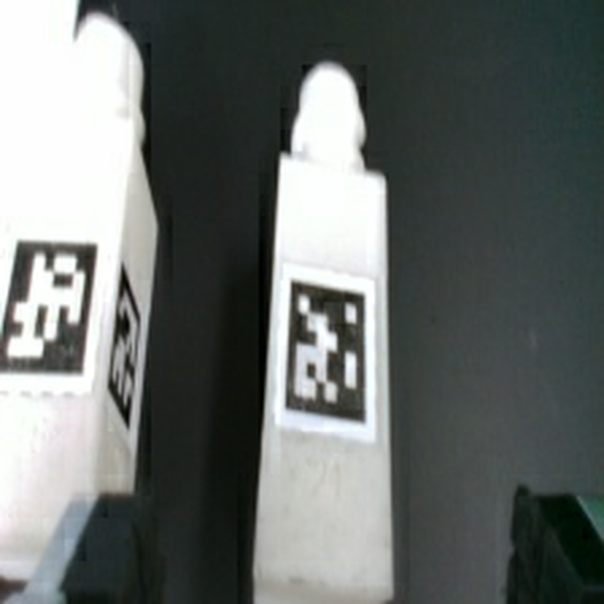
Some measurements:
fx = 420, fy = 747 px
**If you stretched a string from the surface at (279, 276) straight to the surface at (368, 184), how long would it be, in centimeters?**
About 3.1 cm

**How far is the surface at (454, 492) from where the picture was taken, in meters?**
About 0.132 m

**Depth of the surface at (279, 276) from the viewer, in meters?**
About 0.111 m

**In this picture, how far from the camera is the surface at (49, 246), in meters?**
About 0.107 m

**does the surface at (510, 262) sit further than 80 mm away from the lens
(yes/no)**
Yes

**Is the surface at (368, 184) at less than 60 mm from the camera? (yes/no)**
No

